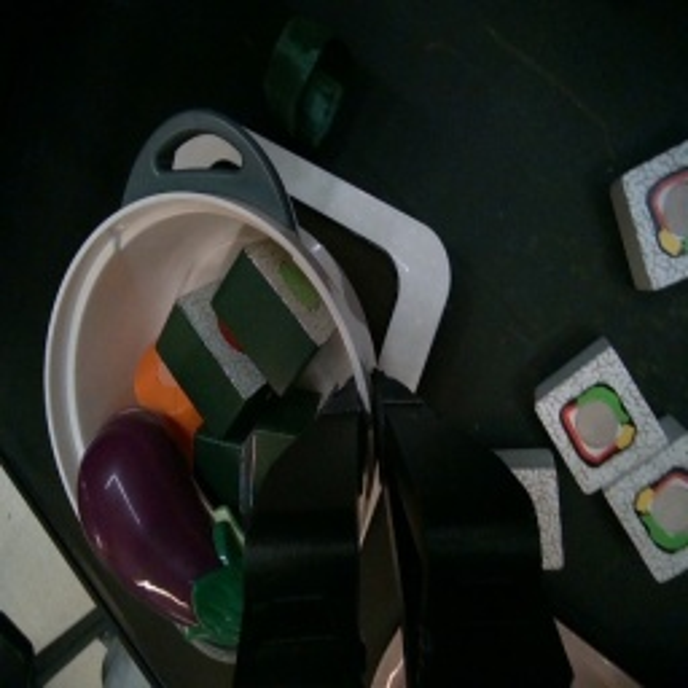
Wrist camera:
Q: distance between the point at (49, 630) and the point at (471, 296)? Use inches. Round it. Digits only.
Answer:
62
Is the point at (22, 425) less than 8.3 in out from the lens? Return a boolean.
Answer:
false
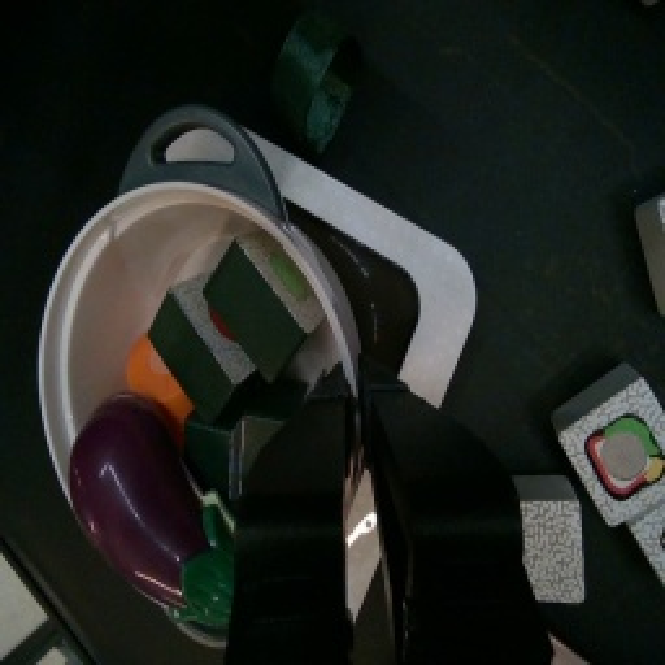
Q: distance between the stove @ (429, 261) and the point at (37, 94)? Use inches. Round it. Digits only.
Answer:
11
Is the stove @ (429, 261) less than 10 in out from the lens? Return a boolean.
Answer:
true
